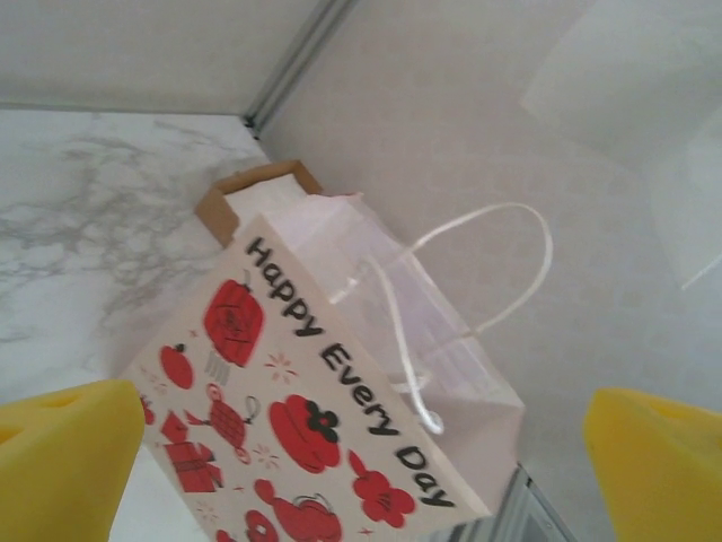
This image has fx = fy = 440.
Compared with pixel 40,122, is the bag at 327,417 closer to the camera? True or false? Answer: True.
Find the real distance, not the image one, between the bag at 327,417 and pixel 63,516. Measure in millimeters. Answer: 206mm
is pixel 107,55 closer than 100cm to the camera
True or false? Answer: True.
